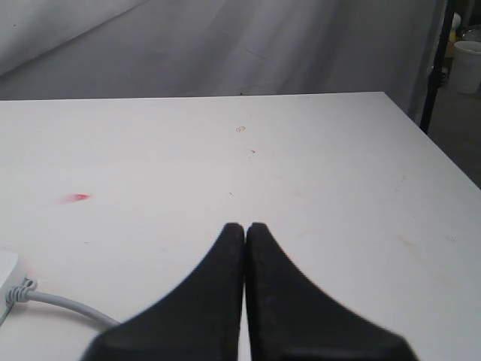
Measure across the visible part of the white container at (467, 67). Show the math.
Actual size ≈ 37.3 cm
Edges: (464, 40), (464, 93)
Size in pixels = 93 - 40 = 53 px
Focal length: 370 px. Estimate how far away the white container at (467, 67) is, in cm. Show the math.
Depth = focal length · actual size / size in pixels = 370 · 37.3 / 53 = 260.4 cm
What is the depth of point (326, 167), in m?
0.483
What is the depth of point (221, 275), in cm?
8.2
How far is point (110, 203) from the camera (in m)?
0.419
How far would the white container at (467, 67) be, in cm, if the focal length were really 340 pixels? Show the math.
Depth = focal length · actual size / size in pixels = 340 · 37.3 / 53 = 239.3 cm
